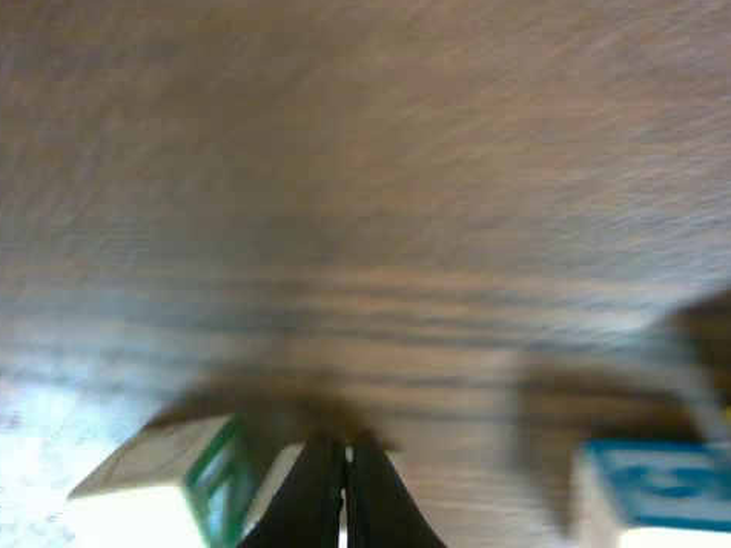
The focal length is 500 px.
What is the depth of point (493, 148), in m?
0.11
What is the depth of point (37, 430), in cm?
14.4
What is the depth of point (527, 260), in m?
0.11
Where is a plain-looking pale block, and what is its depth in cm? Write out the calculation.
Pixel: (166, 495)
Edges: (68, 510), (252, 476)
Size in the image = √((252 - 68)² + (510 - 476)²) = 187 px
Real size ≈ 4.2 cm
Distance = focal length × real size / size in the image = 500 × 4.2 / 187 = 11.2 cm
